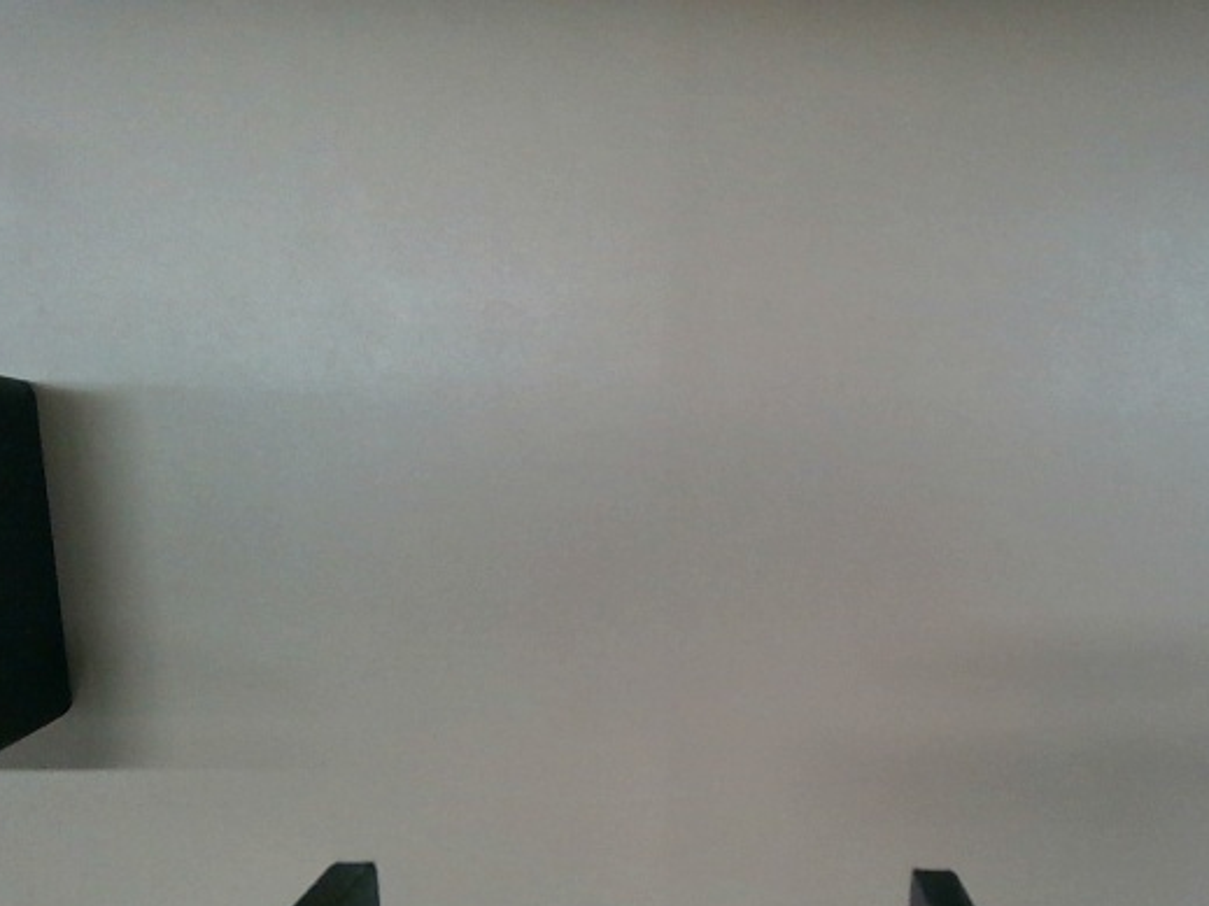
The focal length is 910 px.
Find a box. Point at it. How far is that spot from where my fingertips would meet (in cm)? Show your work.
Where the fingertips would meet: at (654, 890), depth ≈ 16.4 cm
Box: at (8, 560), depth ≈ 54.0 cm
Ahead = object depth - fingertip depth = 54.0 - 16.4 = 37.6 cm
Right of the fingertips ≈ -41.6 cm
Down from the fingertips ≈ -6.1 cm
Straight-line distance = √(ahead² + right² + down²) = √(37.6² + (-41.6)² + (-6.1)²) = 56.4 cm
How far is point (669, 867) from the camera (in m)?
0.61
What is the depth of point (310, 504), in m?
0.58
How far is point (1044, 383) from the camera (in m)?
0.56
